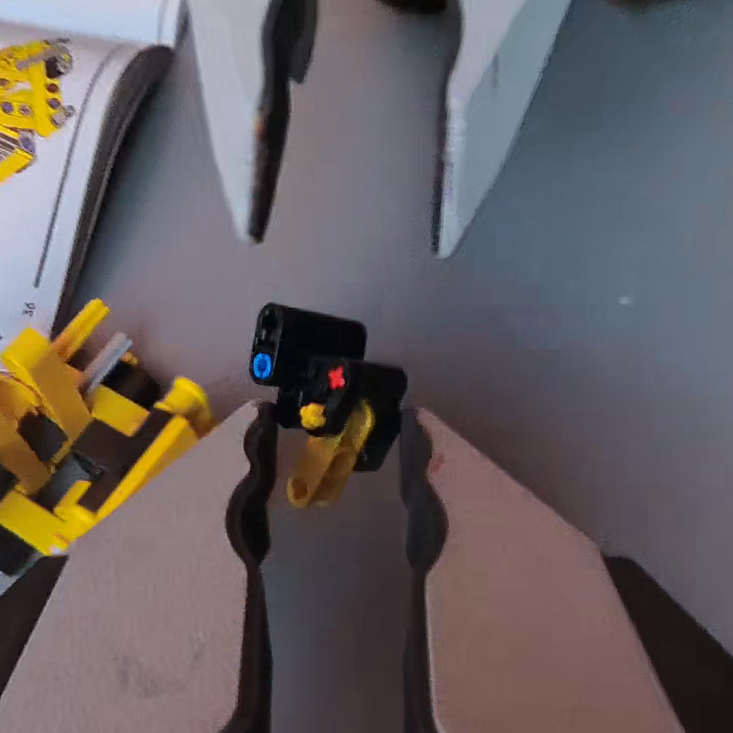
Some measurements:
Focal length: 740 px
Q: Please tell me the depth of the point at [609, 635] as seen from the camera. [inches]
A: The distance from the camera to the point at [609, 635] is 3.1 inches.
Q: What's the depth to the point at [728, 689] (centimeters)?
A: The point at [728, 689] is at a depth of 7.3 centimeters.
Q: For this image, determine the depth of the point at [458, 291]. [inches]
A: The camera sees the point at [458, 291] at a depth of 8.2 inches.
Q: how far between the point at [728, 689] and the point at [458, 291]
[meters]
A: Between the point at [728, 689] and the point at [458, 291], the distance is 0.145 meters.
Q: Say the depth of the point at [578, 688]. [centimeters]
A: In camera coordinates, the point at [578, 688] has a depth of 7.3 centimeters.
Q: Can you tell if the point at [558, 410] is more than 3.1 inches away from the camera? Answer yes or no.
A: yes
